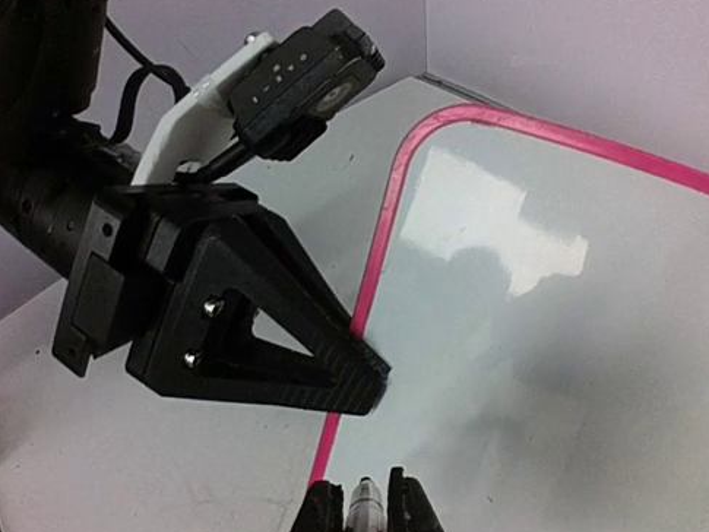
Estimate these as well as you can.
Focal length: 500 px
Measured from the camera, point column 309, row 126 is 175 millimetres away.
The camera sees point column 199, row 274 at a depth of 161 millimetres.
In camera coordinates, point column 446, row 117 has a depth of 153 millimetres.
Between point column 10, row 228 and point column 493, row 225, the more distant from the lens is point column 10, row 228.
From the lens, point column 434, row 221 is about 161 millimetres away.
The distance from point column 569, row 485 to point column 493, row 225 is 91 millimetres.
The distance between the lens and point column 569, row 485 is 147 millimetres.
